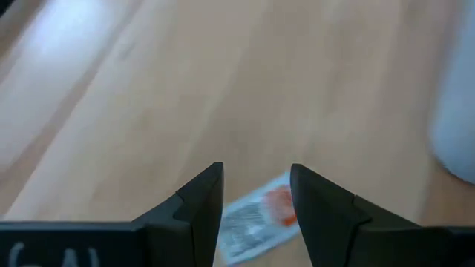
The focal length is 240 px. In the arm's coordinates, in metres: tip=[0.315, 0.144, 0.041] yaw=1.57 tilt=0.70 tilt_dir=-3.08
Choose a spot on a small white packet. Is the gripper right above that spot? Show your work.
Small white packet: at (260, 225)
Going straight down, the gripper lands at: (259, 188)
Error right in the image: about -0.001 m
Error up in the image: about -0.021 m
Image right, in the arm's axes = (cos(yaw), sin(yaw)) = (cos(1.57), sin(1.57)) = (0.001, 1.000)
Image up, in the arm's axes = (-sin(yaw), cos(yaw)) = (-1.000, 0.001)
Move = error right * image right + error up * image up = -0.001 * (0.001, 1.000) + (-0.021) * (-1.000, 0.001) = (0.021, -0.001) m
New position = tip + move = (0.315, 0.144) + (0.021, -0.001) = (0.336, 0.143) m
Distance to move = sqrt(0.021^2 + (-0.001)^2) = 0.021 m
Lined up (within 0.02 m)? 0.021 >= 0.02, so no
